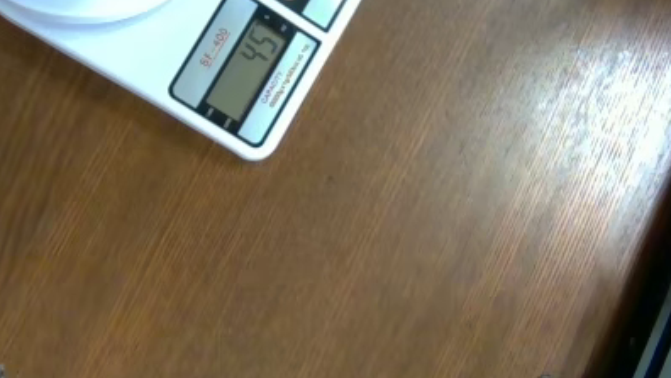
1. How far back from the lens is the spot at pixel 217,311? Use inches. Roughly is fine.
11
2. How far back from the lens is the spot at pixel 443,368? Use inches. Roughly is fine.
12
3. How far back from the lens is the spot at pixel 532,146? Use inches. Roughly is fine.
13
4. How far back from the lens is the spot at pixel 349,221? Use inches. Roughly is fine.
12
5. How far back from the lens is the spot at pixel 155,119? Use inches. Roughly is fine.
11
6. How far back from the lens is the spot at pixel 399,75? Use inches. Roughly is fine.
13
7. How far back from the lens is the spot at pixel 244,102? Use inches. Roughly is fine.
11
